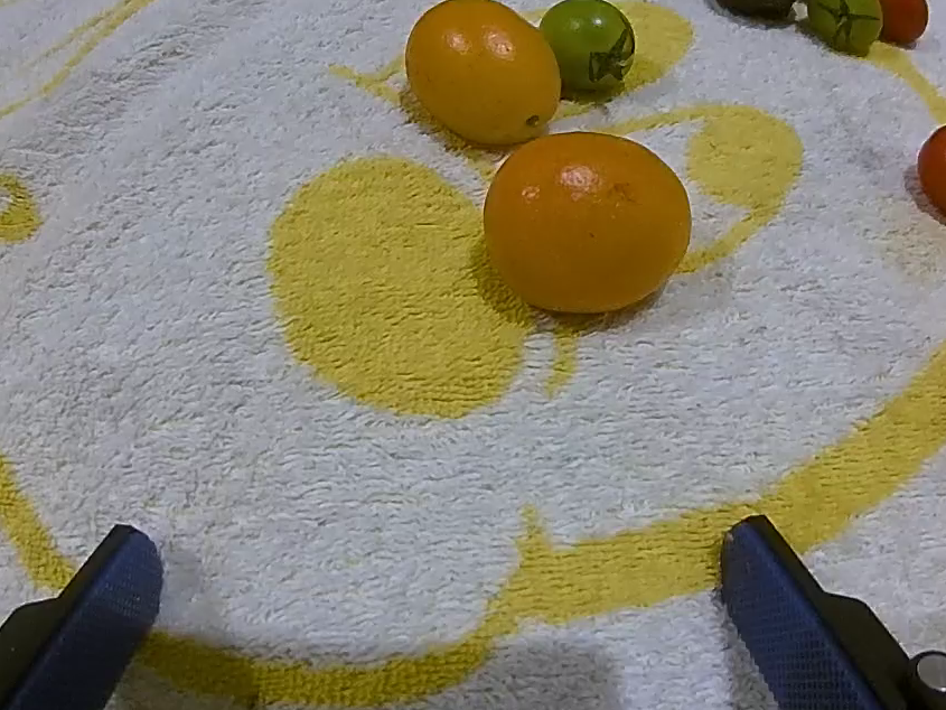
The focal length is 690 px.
Q1. Between the green tomato at column 591, row 41 and the orange at column 586, row 218, which is further from where the shot was taken?
A1. the green tomato

Q2. would the orange at column 586, row 218 be more than 4 in across
A2. no

Q3. please estimate depth for the green fruit at column 840, row 6
A3. 7.5 in

